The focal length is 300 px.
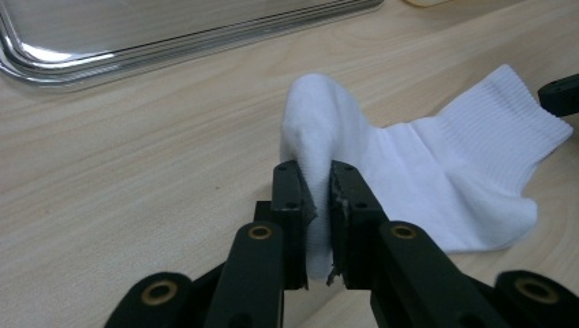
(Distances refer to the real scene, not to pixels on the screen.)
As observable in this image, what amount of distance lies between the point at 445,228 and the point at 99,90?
0.697 ft

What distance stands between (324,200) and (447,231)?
0.361 ft

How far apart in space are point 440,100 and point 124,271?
0.234 metres

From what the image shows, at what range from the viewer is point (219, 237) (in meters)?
0.143

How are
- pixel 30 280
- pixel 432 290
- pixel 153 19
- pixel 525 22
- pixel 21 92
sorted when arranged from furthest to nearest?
1. pixel 525 22
2. pixel 153 19
3. pixel 21 92
4. pixel 30 280
5. pixel 432 290

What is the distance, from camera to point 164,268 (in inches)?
5.17

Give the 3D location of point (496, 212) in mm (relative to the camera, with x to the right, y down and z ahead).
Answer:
(117, 27, 166)

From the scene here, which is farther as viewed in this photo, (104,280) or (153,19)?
(153,19)

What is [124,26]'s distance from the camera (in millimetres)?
191

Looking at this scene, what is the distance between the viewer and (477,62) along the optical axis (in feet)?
0.872

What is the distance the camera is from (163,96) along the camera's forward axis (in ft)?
0.570

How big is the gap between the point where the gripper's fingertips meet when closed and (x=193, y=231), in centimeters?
6.7

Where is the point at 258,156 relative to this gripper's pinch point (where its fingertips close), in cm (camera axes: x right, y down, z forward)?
(-2.7, -1.2, 5.6)

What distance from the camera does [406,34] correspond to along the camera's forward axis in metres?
0.260

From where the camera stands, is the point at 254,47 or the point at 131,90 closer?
the point at 131,90

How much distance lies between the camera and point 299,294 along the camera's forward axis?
0.139 metres

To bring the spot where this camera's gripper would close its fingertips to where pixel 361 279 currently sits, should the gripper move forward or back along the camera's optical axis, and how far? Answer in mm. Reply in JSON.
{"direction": "back", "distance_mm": 36}

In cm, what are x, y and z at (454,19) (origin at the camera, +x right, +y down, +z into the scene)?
(16.3, -14.3, 29.2)

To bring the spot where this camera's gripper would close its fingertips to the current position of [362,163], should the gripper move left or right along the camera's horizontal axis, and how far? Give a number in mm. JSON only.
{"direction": "right", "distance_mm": 34}

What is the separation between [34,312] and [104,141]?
7.9 centimetres

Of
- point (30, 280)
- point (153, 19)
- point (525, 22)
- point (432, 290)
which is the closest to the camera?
point (432, 290)

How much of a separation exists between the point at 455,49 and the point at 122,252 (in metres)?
0.299

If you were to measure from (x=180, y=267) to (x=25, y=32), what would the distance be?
0.166 metres

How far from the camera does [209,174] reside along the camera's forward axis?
0.517 ft

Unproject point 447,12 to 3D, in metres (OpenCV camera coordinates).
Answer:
(0.158, -0.152, 0.295)

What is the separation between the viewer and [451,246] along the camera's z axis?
0.166 m

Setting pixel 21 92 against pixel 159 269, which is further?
pixel 21 92
